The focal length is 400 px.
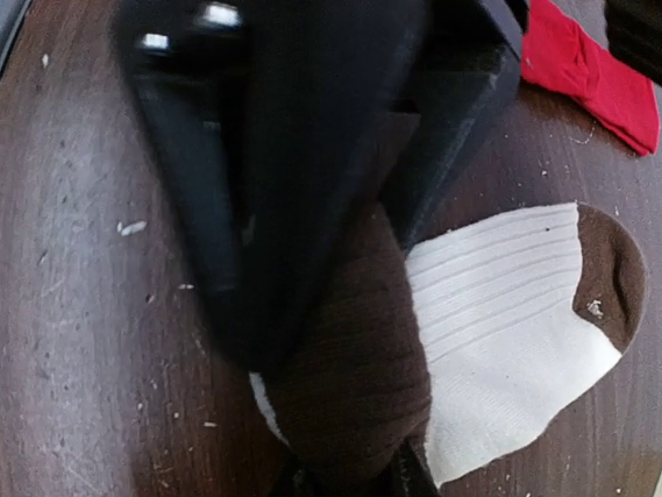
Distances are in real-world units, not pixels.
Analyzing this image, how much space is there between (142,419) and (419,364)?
70 millimetres

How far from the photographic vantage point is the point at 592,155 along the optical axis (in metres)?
0.184

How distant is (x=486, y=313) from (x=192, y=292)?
93mm

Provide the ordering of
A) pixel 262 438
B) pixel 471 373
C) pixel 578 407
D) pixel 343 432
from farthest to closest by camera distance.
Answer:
1. pixel 578 407
2. pixel 471 373
3. pixel 262 438
4. pixel 343 432

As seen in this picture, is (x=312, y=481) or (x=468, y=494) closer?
(x=312, y=481)

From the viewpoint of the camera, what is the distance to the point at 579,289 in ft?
0.455

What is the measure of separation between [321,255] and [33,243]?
0.081 metres

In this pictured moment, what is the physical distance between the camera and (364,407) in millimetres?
73

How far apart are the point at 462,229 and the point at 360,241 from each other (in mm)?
67

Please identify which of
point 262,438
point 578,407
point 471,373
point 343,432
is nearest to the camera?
point 343,432

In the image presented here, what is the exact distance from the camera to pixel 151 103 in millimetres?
63

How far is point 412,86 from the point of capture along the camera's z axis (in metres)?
0.085

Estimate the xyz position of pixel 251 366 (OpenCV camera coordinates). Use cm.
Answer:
(-1.6, 2.3, 7.4)

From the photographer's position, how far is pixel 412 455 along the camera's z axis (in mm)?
79

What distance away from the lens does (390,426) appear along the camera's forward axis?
73mm

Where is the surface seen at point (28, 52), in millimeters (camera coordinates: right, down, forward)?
(-97, -61, 90)

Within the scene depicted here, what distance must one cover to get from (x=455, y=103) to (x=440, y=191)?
0.020 m

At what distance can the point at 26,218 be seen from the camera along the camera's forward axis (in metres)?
0.084

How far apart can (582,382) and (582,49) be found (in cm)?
18.8

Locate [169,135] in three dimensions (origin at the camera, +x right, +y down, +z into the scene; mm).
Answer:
(-29, -20, 64)

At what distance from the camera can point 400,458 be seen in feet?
0.252

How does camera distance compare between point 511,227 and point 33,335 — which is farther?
point 511,227
